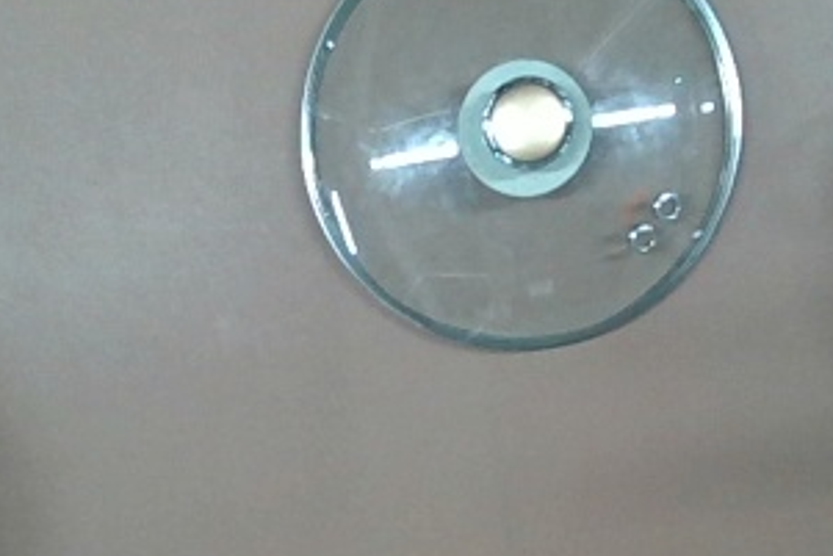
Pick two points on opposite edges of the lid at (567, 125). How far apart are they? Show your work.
Physical size ~ 24.1 cm
Edges: (303, 125), (740, 125)
Size in the image = 740 - 303 = 437 px
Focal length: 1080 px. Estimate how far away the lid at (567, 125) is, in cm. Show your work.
Depth = focal length * physical size / size in the image = 1080 * 24.1 / 437 = 59.6 cm
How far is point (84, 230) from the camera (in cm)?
60.8
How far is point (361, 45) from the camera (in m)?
0.588
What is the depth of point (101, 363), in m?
0.619
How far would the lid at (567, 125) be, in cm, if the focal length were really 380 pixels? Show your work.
Depth = focal length * physical size / size in the image = 380 * 24.1 / 437 = 21.0 cm
